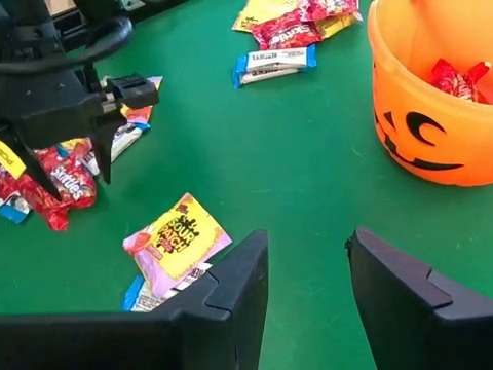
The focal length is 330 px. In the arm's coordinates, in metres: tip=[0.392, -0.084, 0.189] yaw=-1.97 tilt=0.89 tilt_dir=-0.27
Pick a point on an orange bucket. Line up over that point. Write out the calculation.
Orange bucket: at (463, 142)
Spot straight below the gripper: (329, 321)
Offset right in the picture ≈ 0.100 m
Offset up in the picture ≈ 0.099 m
Picture right, in the arm's axes = (cos(yaw), sin(yaw)) = (cos(-1.97), sin(-1.97)) = (-0.389, -0.921)
Picture up, in the arm's axes = (-sin(yaw), cos(yaw)) = (0.921, -0.389)
Move = offset right * picture right + offset up * picture up = 0.100 * (-0.389, -0.921) + 0.099 * (0.921, -0.389) = (0.052, -0.131) m
Goal = tip + move = (0.392, -0.084) + (0.052, -0.131) = (0.444, -0.215) m
Distance to move = sqrt(0.052^2 + (-0.131)^2) = 0.141 m
Lined up to begin with (within 0.02 m)? 0.141 >= 0.02, so no
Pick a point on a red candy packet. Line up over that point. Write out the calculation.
Red candy packet: at (456, 82)
Spot straight below the gripper: (329, 321)
Offset right in the picture ≈ 0.143 m
Offset up in the picture ≈ 0.215 m
Picture right, in the arm's axes = (cos(yaw), sin(yaw)) = (cos(-1.97), sin(-1.97)) = (-0.389, -0.921)
Picture up, in the arm's axes = (-sin(yaw), cos(yaw)) = (0.921, -0.389)
Move = offset right * picture right + offset up * picture up = 0.143 * (-0.389, -0.921) + 0.215 * (0.921, -0.389) = (0.142, -0.215) m
Goal = tip + move = (0.392, -0.084) + (0.142, -0.215) = (0.534, -0.299) m
Distance to move = sqrt(0.142^2 + (-0.215)^2) = 0.258 m
Lined up to begin with (within 0.02 m)? 0.258 >= 0.02, so no
